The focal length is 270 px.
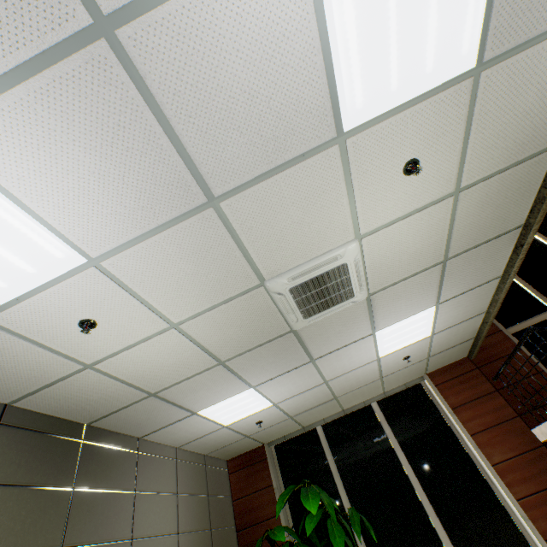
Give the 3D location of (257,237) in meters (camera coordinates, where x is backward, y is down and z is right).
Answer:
(-2.28, -0.30, -0.13)

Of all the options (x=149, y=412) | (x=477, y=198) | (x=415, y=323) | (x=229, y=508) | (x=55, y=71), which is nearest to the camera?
(x=55, y=71)

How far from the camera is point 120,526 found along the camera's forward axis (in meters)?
3.43

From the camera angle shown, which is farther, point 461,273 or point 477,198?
point 461,273

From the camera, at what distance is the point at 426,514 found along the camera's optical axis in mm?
4949

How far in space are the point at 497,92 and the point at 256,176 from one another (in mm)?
1861

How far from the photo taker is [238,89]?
5.07 feet

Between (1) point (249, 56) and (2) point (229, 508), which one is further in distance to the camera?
(2) point (229, 508)

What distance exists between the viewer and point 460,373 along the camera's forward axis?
5934mm

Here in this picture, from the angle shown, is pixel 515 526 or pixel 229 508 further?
pixel 229 508

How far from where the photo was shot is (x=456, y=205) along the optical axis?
8.80 feet

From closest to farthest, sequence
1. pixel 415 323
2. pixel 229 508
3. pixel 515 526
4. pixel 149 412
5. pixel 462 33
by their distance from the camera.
pixel 462 33 → pixel 149 412 → pixel 415 323 → pixel 515 526 → pixel 229 508

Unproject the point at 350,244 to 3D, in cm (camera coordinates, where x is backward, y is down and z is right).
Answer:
(-261, -28, 74)

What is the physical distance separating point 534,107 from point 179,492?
664 cm

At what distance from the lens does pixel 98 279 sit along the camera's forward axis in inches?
84.3

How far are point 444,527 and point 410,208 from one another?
5.77 metres

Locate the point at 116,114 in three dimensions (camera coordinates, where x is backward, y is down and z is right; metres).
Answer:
(-1.47, -0.85, -0.84)

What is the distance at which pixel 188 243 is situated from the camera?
2.14m

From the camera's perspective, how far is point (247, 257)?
7.93ft

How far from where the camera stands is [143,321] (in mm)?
2586

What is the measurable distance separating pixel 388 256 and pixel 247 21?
7.68 feet

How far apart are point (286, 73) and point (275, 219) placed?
0.96m

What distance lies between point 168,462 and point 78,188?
4.85 meters
